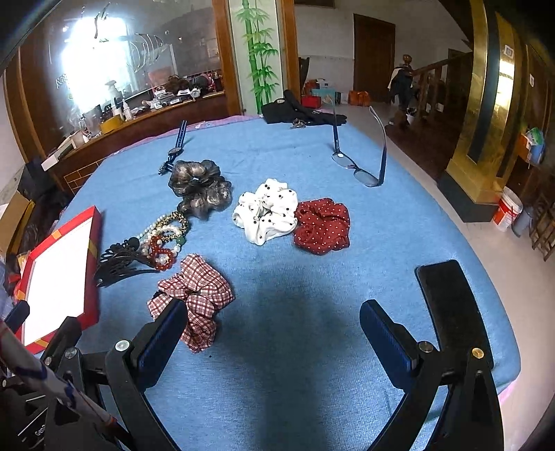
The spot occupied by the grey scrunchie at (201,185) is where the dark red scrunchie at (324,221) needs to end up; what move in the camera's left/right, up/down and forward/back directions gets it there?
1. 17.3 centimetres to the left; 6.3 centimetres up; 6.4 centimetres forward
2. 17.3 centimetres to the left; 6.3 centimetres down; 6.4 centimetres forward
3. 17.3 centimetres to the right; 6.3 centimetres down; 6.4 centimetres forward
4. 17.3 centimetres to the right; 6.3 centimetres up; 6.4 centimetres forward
1.
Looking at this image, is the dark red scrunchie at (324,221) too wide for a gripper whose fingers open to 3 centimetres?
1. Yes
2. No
1.
